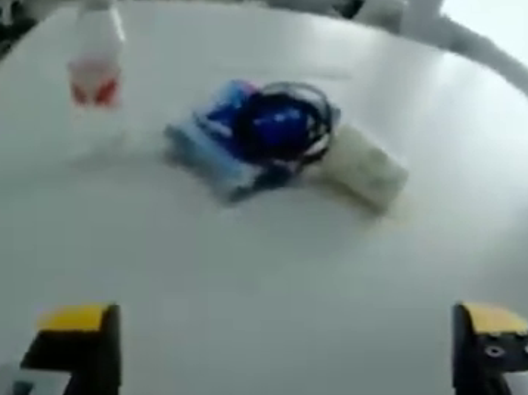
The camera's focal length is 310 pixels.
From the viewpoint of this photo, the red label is 22.7 cm away.
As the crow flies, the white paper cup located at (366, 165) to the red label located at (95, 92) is 26.0 cm.
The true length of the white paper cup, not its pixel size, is 8.2 cm.
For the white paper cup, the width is 5.6 cm.
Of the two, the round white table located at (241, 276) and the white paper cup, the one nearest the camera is the round white table.
